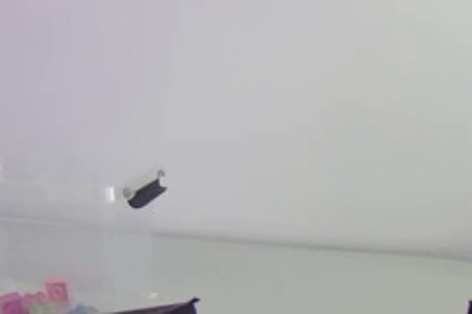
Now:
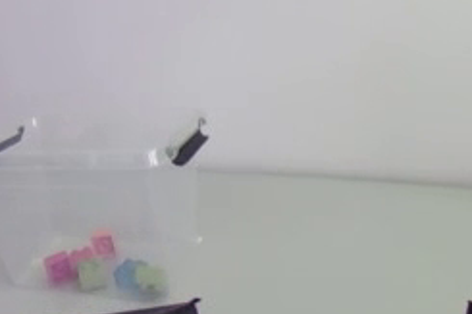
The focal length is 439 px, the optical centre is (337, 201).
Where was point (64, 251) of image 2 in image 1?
[17, 292]
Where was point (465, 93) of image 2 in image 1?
[420, 159]
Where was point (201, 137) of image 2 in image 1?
[158, 187]
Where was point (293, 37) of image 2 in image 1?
[253, 103]
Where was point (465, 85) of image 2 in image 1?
[420, 151]
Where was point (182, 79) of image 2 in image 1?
[143, 142]
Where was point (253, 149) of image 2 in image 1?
[210, 215]
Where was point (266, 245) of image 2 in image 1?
[221, 304]
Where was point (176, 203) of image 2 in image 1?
[130, 252]
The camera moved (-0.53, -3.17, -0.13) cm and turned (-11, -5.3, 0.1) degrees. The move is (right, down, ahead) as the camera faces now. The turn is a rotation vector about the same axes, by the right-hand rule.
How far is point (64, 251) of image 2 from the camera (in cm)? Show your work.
Same point in image 1: (17, 292)
Lens distortion: too large to triangulate
Estimated depth ~ 42.1 cm
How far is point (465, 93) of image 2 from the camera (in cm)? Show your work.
Same point in image 1: (420, 159)
Lens distortion: too large to triangulate
Estimated depth ~ 74.9 cm
